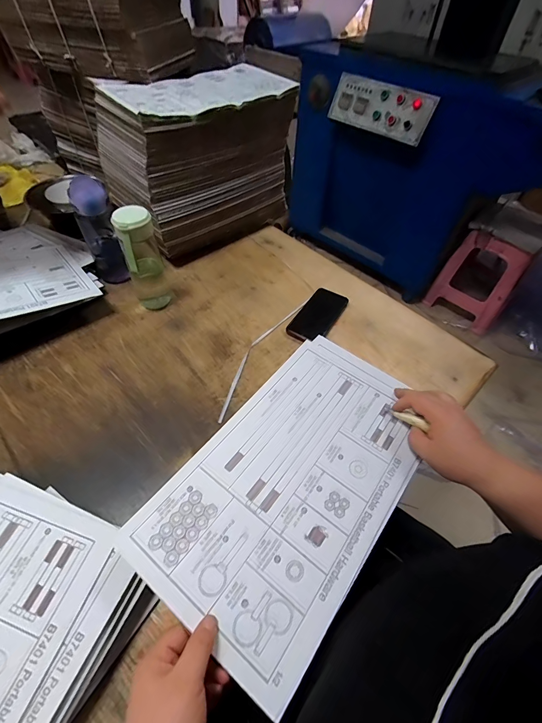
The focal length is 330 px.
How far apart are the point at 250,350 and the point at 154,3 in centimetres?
79.2

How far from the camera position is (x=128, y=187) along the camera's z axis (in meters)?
0.74

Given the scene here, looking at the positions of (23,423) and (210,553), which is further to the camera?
(23,423)

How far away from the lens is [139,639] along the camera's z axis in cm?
38.8

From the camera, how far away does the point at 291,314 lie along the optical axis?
0.73 m

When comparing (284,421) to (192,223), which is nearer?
(284,421)

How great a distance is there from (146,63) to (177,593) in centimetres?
101.2

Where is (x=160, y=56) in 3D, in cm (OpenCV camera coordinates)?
(-25.9, -71.6, 78.1)

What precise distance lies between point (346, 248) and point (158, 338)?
1.69 metres

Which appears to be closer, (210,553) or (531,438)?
(210,553)

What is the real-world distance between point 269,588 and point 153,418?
327 millimetres

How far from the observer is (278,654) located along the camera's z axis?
30.8cm

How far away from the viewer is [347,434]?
1.490ft

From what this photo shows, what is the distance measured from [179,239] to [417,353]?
1.944 ft

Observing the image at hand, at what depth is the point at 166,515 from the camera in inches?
14.82

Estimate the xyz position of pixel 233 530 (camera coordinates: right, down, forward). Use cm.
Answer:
(-4.2, 18.9, 37.2)

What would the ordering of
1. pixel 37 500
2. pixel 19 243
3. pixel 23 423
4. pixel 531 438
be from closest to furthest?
1. pixel 37 500
2. pixel 23 423
3. pixel 19 243
4. pixel 531 438

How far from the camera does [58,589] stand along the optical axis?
0.36m

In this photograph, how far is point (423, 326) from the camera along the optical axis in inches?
28.29

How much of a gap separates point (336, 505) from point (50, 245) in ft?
2.71

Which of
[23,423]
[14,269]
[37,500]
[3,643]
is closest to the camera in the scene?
[3,643]

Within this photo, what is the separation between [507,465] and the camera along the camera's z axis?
36.3 centimetres

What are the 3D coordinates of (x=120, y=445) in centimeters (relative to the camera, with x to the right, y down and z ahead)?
(-23.9, 13.3, 53.0)
